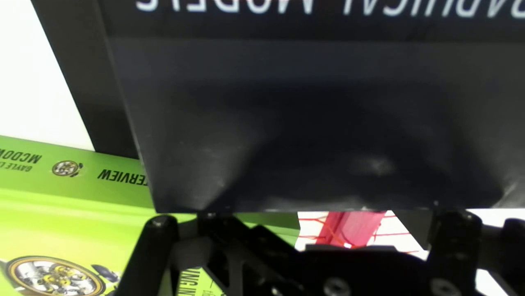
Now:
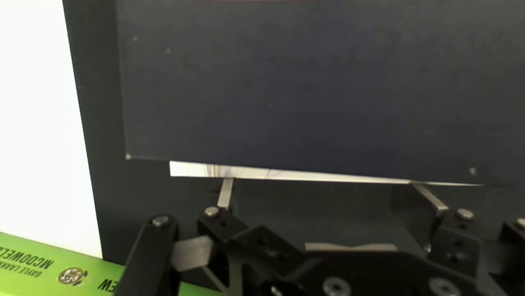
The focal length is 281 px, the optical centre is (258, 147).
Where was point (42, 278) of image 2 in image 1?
[34, 172]
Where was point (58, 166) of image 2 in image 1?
[11, 46]
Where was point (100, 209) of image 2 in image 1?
[79, 98]
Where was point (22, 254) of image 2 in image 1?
[3, 150]
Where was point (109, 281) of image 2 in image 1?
[108, 171]
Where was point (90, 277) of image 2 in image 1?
[86, 168]
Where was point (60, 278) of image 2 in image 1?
[55, 171]
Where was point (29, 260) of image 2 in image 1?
[14, 156]
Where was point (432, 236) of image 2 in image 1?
on the gripper
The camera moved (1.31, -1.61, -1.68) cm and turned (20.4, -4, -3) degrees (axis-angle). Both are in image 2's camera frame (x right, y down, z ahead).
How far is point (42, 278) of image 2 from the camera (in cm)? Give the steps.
Same point in image 1: (34, 172)
Lens distortion: small
Without the rotation = (34, 172) rotated by (-20.4, 4, 3) degrees = (42, 264)
Parallax in y = 264 - 278 = -14 px
Pixels from centre = 264 - 147 = 117 px
Depth = (focal length * move down - pixels from centre * move ahead) / parallax = (281 * (-1.61) - 117 * (-1.68)) / (-14) = (-452.41 - (-196.56)) / (-14) = -255.85 / (-14) = 18.3 cm
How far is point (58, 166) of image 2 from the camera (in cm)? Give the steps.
Same point in image 1: (11, 46)
Lens distortion: small
Without the rotation = (11, 46) rotated by (-20.4, 4, 3) degrees = (60, 142)
Parallax in y = 142 - 166 = -24 px
Pixels from centre = 142 - 147 = -5 px
Depth = (focal length * move down - pixels from centre * move ahead) / parallax = (281 * (-1.61) - (-5) * (-1.68)) / (-24) = (-452.41 - 8.4) / (-24) = -460.81 / (-24) = 19.2 cm
